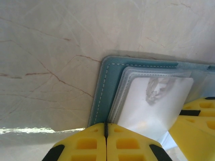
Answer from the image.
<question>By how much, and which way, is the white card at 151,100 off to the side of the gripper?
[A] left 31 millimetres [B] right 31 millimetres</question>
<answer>[B] right 31 millimetres</answer>
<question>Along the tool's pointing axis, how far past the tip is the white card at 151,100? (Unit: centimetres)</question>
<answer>0.8 centimetres</answer>
